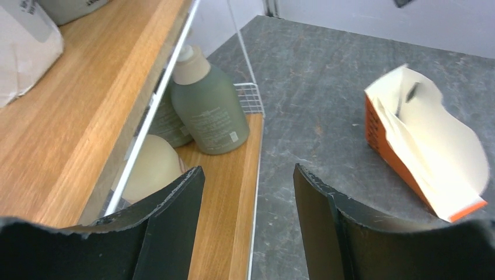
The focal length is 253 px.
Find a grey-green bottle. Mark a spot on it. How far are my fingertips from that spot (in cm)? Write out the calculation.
Where the fingertips would meet: at (248, 172), depth ≈ 14.9 cm
Grey-green bottle: at (207, 110), depth ≈ 32.6 cm
Ahead = object depth - fingertip depth = 32.6 - 14.9 = 17.7 cm
Right of the fingertips ≈ -5.5 cm
Down from the fingertips ≈ -5.7 cm
Distance = √(ahead² + right² + down²) = √(17.7² + (-5.5)² + (-5.7)²) = 19.4 cm
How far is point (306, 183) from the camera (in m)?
0.12
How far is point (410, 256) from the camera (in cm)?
4.7
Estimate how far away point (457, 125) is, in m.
0.25
